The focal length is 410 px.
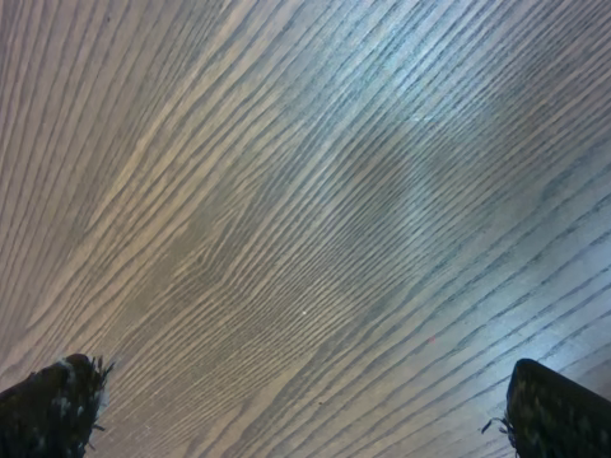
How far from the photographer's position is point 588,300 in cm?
18.8

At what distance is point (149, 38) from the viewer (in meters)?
0.22

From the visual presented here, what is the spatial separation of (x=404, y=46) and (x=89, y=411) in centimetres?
17.5

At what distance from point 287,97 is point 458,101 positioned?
0.267 feet

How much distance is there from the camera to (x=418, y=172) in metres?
0.20

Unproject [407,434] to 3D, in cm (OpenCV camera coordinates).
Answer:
(6.2, 12.5, 25.0)

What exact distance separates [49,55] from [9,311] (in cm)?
22.7

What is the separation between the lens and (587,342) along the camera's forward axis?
194mm

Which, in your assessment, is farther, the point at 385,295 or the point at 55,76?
the point at 55,76

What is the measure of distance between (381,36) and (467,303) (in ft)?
0.44

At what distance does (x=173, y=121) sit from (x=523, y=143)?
180mm

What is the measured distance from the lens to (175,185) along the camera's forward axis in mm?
248

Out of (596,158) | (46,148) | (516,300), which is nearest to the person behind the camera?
(596,158)

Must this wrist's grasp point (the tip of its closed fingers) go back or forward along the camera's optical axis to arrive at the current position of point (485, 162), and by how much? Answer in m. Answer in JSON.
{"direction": "forward", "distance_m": 0.089}

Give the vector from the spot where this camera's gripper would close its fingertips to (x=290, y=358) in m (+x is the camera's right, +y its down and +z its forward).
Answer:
(-0.010, 0.047, 0.167)

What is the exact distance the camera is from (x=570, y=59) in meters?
0.16

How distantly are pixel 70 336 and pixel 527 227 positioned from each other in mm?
339

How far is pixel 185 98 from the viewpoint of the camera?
0.23 meters

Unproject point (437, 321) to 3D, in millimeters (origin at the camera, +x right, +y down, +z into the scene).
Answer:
(70, 49, 218)

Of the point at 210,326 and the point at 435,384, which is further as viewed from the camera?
the point at 210,326

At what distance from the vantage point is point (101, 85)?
0.24 m

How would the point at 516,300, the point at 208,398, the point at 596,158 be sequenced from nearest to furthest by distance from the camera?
the point at 596,158 < the point at 516,300 < the point at 208,398

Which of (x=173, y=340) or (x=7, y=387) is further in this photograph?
(x=7, y=387)

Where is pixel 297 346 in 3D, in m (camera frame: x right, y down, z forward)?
(-0.005, 0.073, 0.257)

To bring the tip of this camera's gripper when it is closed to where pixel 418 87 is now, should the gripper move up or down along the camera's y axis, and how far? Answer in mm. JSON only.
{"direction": "up", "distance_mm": 98}

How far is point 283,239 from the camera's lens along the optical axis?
0.23 m

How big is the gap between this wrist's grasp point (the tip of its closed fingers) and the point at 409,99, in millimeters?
139
